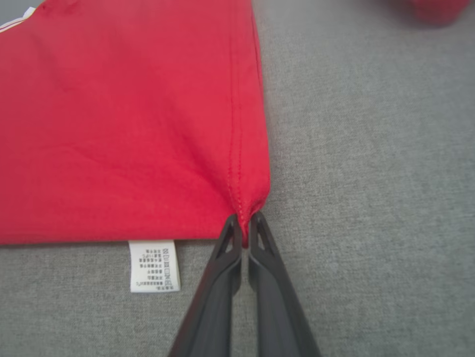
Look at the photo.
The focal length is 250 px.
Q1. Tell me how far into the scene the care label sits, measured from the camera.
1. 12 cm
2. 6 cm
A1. 1

